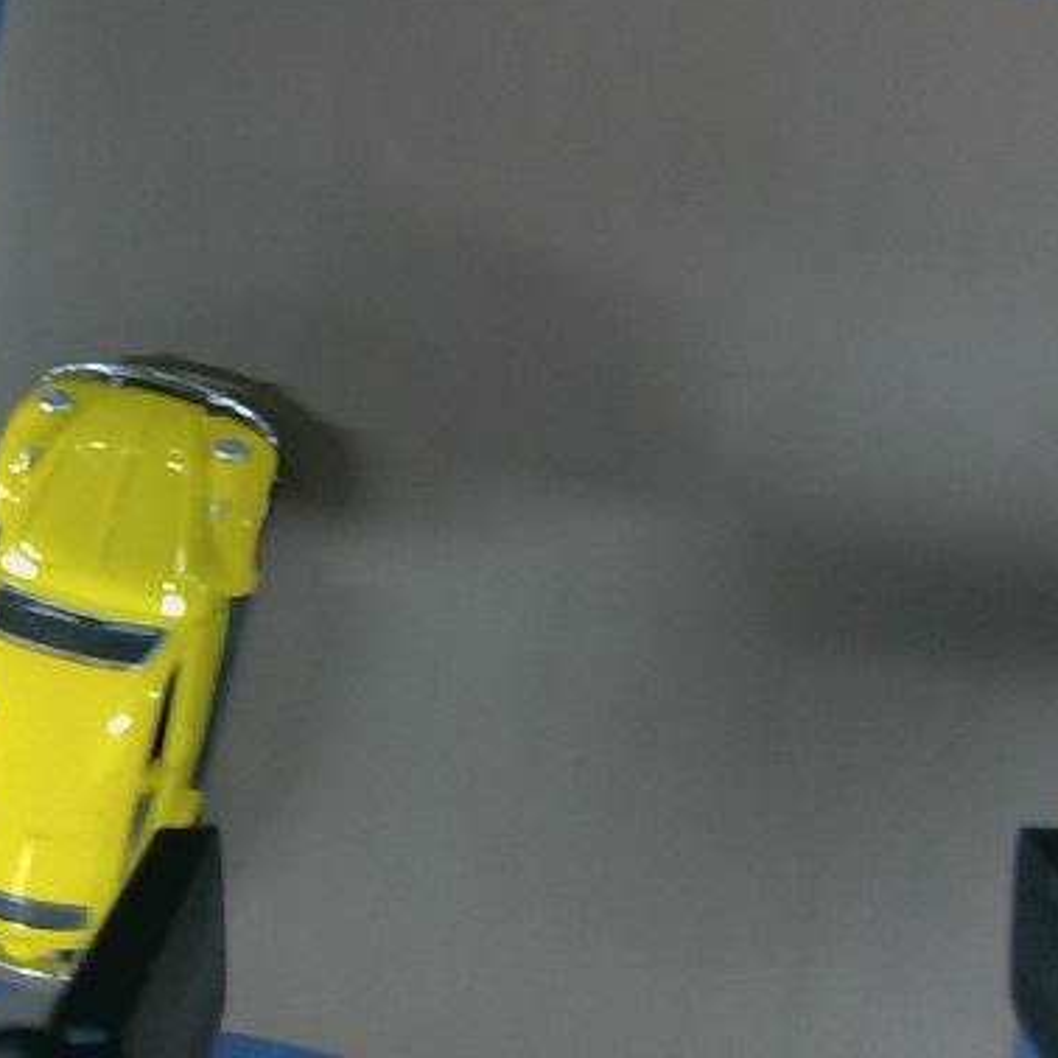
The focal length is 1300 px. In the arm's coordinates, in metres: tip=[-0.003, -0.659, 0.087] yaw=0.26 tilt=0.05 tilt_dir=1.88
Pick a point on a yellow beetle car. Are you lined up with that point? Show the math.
Yellow beetle car: pixel (138, 468)
Where the gripper would land: (579, 664)
Gap right in the picture ≈ -0.075 m
Gap up in the picture ≈ 0.043 m
Picture right, in the arm's axes = (cos(yaw), sin(yaw)) = (cos(0.26), sin(0.26)) = (0.966, 0.257)
Picture up, in the arm's axes = (-sin(yaw), cos(yaw)) = (-0.257, 0.966)
Move = gap right × picture right + gap up × picture up = -0.075 × (0.966, 0.257) + 0.043 × (-0.257, 0.966) = (-0.084, 0.022) m
Target = tip + move = (-0.003, -0.659) + (-0.084, 0.022) = (-0.087, -0.637) m
Distance to move = √((-0.084)² + 0.022²) = 0.087 m
Lined up (within 0.02 m)? 0.087 ≥ 0.02, so no
